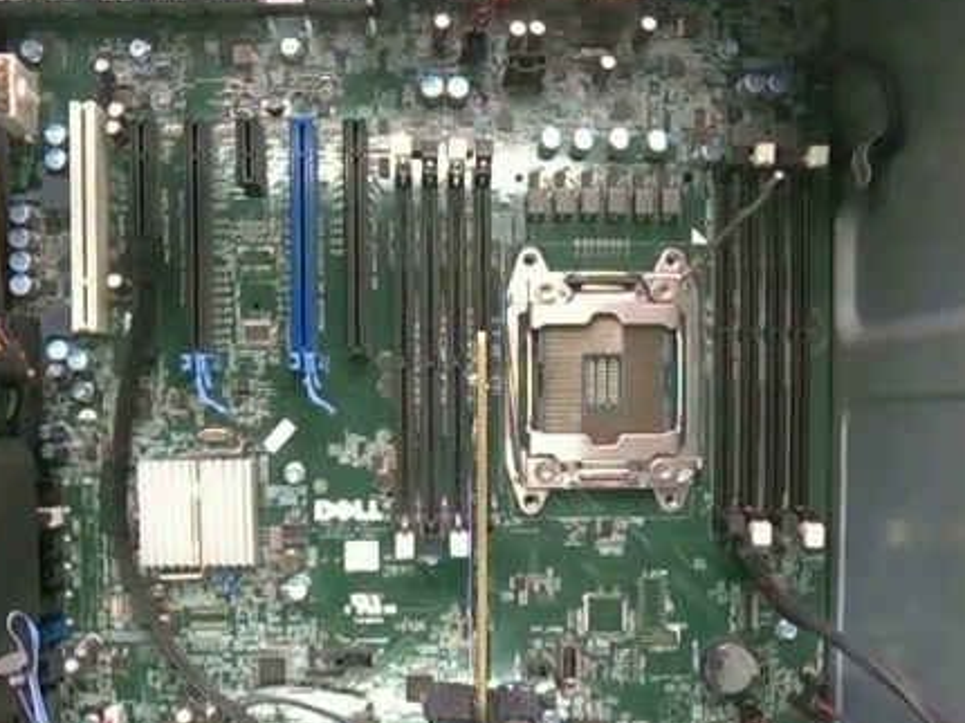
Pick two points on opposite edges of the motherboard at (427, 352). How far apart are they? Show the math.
True span ≈ 30.7 cm
Edge pixels: (46, 352), (829, 352)
Span in the image = 829 − 46 = 783 px
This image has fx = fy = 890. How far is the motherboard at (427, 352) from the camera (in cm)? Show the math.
Distance = focal length × true span ÷ span in the image = 890 × 30.7 ÷ 783 = 34.9 cm
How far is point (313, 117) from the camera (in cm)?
34.3
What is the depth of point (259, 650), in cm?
35.2
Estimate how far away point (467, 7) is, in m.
0.343
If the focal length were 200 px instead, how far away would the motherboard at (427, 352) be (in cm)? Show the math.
Distance = focal length × true span ÷ span in the image = 200 × 30.7 ÷ 783 = 7.8 cm
